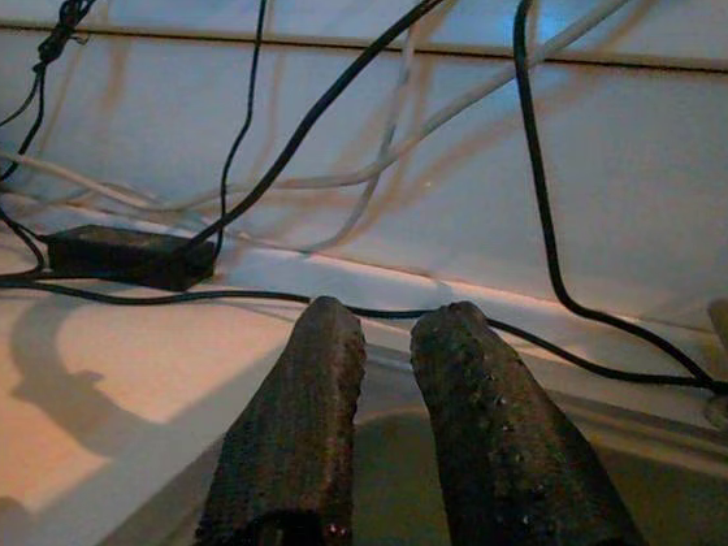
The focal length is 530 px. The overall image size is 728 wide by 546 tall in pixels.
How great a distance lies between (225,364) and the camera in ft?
1.063

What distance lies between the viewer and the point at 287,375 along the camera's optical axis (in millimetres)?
77

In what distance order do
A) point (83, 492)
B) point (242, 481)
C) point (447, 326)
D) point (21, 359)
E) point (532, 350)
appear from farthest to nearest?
point (532, 350) > point (21, 359) > point (83, 492) > point (447, 326) > point (242, 481)

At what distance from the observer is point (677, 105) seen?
312 millimetres

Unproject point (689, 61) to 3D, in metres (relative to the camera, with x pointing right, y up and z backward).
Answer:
(0.186, 0.121, -0.300)

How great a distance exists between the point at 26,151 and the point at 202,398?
383 mm

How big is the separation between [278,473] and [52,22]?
1.718 ft

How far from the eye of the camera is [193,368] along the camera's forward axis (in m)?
0.315

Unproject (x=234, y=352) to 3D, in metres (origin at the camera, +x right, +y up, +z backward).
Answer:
(-0.086, -0.053, -0.339)

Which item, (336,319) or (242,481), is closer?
(242,481)

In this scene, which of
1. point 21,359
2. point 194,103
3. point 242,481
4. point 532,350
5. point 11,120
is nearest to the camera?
point 242,481

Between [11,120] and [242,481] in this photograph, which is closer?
[242,481]

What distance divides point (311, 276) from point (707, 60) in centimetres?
29.6

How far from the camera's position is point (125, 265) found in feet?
1.400

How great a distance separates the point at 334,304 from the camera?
0.103 metres

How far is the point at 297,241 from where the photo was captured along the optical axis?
1.424ft

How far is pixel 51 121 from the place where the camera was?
1.599ft

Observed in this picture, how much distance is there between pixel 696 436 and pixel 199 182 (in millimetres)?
400

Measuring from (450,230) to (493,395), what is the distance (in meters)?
0.319

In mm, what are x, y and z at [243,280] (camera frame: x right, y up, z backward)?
(-103, -6, -441)

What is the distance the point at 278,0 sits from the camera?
14.51 inches

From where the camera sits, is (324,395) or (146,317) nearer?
(324,395)

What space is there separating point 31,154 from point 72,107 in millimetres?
77
